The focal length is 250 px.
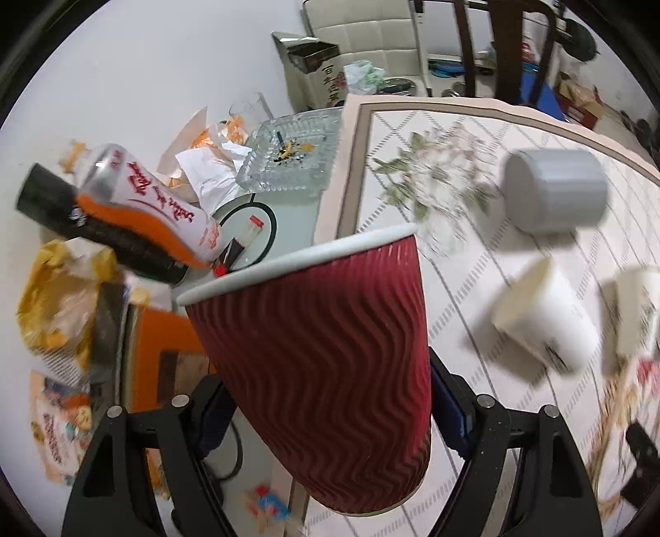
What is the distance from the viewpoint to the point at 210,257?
30.5 cm

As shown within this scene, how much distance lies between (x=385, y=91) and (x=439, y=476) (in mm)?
1085

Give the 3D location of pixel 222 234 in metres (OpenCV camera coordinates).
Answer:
(-0.150, -0.062, 0.321)

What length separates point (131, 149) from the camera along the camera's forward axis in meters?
0.263

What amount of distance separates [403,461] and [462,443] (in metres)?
0.029

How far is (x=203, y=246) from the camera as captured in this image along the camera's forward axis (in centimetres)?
28.6

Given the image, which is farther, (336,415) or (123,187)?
(123,187)

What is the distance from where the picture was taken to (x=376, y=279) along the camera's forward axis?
61mm

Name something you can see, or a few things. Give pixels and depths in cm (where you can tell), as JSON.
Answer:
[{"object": "red ribbed paper cup", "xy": [326, 355], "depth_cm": 6.1}, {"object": "bottle", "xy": [144, 202]}, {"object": "glass ashtray", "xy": [295, 152]}]

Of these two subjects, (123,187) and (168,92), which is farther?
(168,92)

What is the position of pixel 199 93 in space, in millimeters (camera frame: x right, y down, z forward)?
(-267, -375, 355)

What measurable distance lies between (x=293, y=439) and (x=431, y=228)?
0.250 meters

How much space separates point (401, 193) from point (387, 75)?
92.1 cm

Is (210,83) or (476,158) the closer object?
(476,158)

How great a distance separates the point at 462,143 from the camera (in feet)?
0.918

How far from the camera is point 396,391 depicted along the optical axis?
70mm

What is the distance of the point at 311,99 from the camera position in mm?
675

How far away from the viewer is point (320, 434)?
6.8 cm
